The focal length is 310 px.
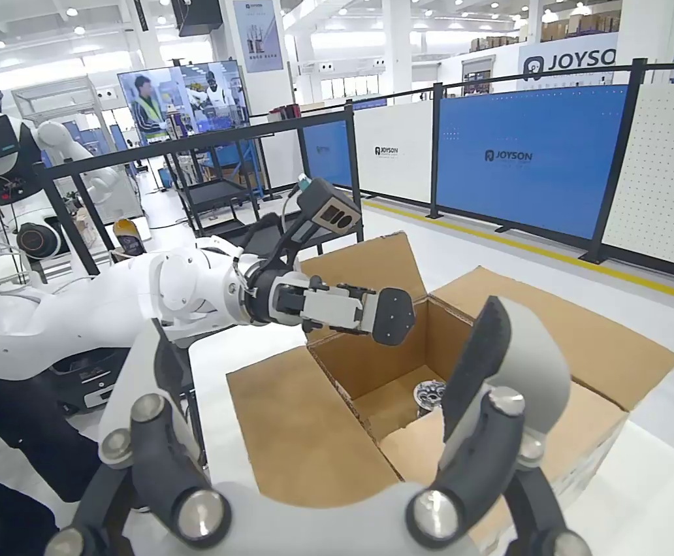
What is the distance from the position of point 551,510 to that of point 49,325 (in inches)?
20.30

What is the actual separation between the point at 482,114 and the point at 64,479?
3.088 m

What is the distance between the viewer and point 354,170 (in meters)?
1.018

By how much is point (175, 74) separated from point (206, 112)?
1.412 ft

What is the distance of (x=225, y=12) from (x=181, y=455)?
182.32 inches

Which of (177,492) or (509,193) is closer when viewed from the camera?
(177,492)

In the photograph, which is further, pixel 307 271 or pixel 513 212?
pixel 513 212

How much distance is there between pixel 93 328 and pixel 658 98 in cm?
255.1

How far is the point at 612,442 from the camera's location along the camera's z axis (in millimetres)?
325

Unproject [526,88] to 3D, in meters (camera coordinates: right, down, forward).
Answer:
(1.360, -1.349, 2.215)

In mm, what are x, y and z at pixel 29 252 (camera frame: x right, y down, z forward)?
(-1121, -89, 1098)

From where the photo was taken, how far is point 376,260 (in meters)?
0.524

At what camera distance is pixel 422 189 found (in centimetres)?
323.9

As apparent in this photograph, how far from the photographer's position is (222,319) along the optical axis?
13.88 inches

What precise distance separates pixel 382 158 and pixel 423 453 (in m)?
3.612

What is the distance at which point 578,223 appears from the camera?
2.153 m

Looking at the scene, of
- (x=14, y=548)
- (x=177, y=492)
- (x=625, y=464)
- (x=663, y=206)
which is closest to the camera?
(x=177, y=492)

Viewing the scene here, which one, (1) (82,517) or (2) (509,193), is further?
(2) (509,193)

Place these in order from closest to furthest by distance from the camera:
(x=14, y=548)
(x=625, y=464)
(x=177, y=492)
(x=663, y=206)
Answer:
(x=177, y=492)
(x=625, y=464)
(x=14, y=548)
(x=663, y=206)

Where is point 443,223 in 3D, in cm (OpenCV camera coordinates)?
(98.9, -48.0, 297.0)

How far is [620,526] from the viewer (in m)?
0.339

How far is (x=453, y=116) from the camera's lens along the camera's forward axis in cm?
266.1

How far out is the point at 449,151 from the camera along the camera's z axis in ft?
9.280
